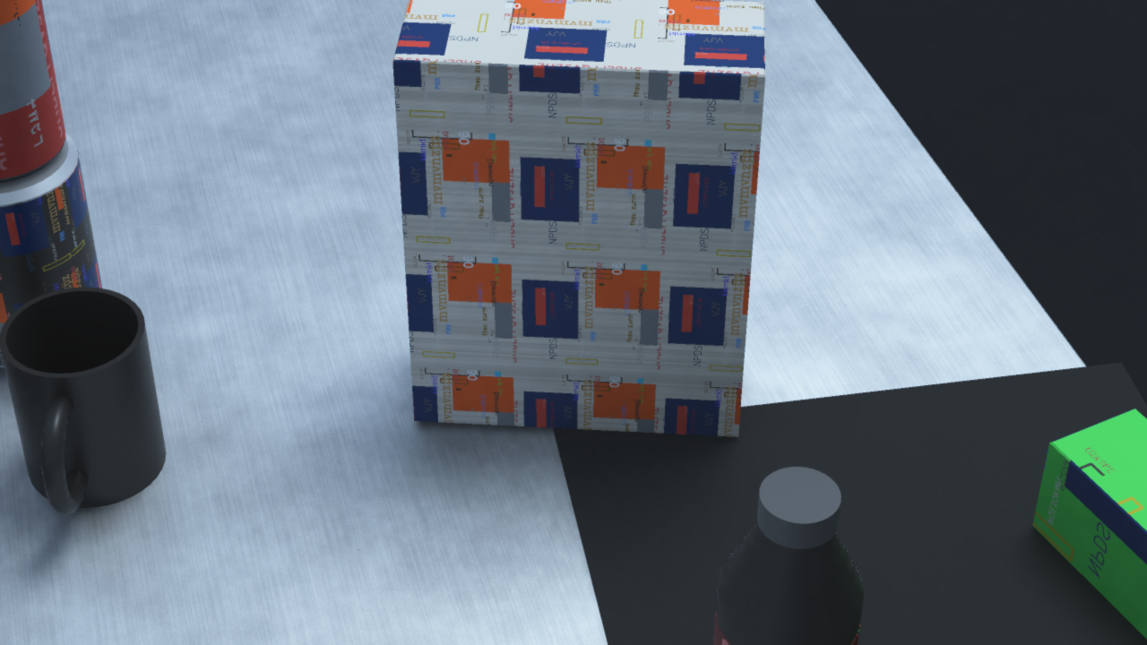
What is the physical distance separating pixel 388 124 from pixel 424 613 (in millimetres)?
397

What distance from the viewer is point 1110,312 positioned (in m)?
2.462

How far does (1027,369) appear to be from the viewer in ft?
3.457

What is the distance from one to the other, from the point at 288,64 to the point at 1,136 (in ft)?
1.088

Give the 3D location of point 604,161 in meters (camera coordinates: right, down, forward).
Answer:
(0.014, -0.071, 0.912)

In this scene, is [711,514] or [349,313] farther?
[349,313]

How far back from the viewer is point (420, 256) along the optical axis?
0.953m

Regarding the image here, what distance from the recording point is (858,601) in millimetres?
773

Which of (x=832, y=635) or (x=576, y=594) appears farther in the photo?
(x=576, y=594)

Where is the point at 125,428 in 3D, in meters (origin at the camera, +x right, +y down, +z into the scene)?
(-0.208, 0.049, 0.953)

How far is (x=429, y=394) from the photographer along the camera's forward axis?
1006 mm

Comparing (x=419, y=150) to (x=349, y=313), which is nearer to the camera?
(x=419, y=150)

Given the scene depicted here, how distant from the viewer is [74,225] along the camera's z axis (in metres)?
1.016

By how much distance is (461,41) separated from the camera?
35.36 inches

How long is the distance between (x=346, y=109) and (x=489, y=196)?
0.333m

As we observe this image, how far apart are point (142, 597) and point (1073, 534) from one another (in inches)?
16.66

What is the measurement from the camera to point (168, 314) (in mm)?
1085
